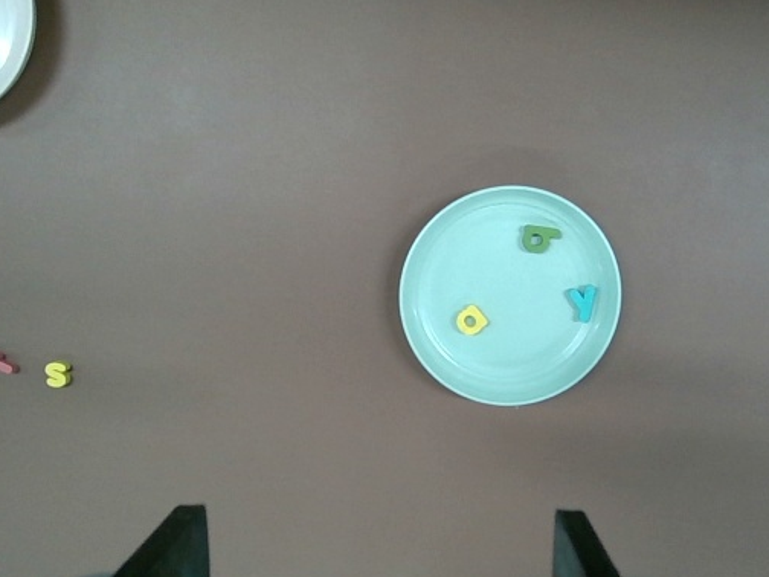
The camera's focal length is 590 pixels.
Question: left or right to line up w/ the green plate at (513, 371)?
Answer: Right

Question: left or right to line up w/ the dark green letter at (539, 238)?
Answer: Right

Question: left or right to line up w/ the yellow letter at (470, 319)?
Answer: Right

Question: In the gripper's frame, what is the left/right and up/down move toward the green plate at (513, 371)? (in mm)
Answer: Right: 98 mm; down: 46 mm

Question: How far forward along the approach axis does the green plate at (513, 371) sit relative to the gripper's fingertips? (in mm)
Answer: ~389 mm

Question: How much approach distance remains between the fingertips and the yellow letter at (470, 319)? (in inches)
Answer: ~15.3 in

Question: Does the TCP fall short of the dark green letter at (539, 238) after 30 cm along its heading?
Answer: Yes

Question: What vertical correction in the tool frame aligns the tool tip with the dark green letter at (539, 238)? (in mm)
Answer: Up: 78 mm

